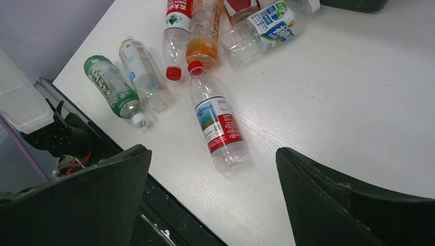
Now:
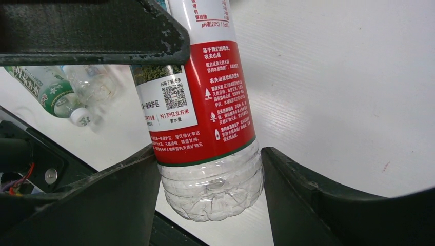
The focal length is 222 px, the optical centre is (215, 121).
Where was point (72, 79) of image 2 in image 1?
[140, 89]
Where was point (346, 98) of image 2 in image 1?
[366, 140]
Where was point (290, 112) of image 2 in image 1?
[316, 145]
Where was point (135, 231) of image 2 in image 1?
on the gripper
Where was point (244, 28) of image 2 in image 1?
[286, 70]
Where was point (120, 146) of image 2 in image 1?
[165, 149]
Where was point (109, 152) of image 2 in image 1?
[155, 153]
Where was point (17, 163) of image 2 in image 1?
[79, 149]
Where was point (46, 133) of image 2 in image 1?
[103, 128]
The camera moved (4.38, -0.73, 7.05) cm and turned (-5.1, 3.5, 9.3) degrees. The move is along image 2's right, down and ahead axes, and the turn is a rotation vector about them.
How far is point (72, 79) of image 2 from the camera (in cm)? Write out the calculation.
In image 1: (140, 89)
Lens distortion: small
Without the rotation = (140, 89) rotated by (5.1, -3.5, -9.3) degrees = (117, 82)
Parallax in x = 117 − 72 = 45 px
Pixels from centre = 117 − 215 = -98 px
Depth = (focal length × move right − pixels from centre × move ahead) / parallax = (222 × 4.38 − (-98) × 7.05) / 45 = (972.36 − (-690.9)) / 45 = 1663.26 / 45 = 37.0 cm
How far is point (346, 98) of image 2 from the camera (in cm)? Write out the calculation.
In image 1: (366, 140)
Lens distortion: small
Without the rotation = (366, 140) rotated by (5.1, -3.5, -9.3) degrees = (347, 97)
Parallax in x = 347 − 346 = 1 px, too small to triangulate
Estimated depth ≈ 30.2 cm
